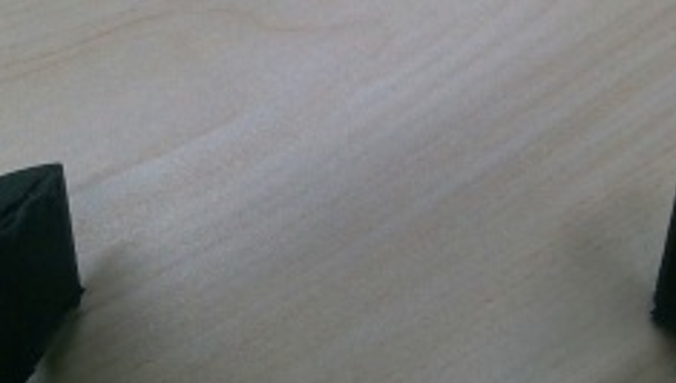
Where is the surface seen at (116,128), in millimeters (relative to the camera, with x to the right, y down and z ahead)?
(-40, -11, 111)

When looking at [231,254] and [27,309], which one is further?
[231,254]

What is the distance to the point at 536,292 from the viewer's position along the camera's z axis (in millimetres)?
102

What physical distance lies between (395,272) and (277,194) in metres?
0.024

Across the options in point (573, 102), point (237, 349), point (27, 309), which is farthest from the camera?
point (573, 102)

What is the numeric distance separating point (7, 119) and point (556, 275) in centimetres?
10.0

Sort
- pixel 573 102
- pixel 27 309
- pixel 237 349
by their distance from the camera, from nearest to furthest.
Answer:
pixel 27 309
pixel 237 349
pixel 573 102

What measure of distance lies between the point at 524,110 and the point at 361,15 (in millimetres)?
36

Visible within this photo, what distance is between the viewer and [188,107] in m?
0.113

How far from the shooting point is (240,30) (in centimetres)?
12.0

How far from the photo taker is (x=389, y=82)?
0.117 metres

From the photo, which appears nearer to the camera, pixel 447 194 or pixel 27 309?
pixel 27 309

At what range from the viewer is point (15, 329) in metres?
0.073

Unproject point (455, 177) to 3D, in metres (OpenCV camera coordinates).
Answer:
(0.020, -0.003, 0.109)

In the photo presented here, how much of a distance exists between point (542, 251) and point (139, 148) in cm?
7.1

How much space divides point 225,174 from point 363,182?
0.024 m

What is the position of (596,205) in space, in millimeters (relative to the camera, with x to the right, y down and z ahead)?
(44, 2, 108)

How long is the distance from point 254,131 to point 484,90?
0.142ft

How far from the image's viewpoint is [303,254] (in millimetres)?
102

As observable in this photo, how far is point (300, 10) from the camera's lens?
0.123m

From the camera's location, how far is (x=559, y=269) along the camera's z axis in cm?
10.3

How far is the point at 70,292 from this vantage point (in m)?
0.090

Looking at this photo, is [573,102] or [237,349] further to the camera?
[573,102]
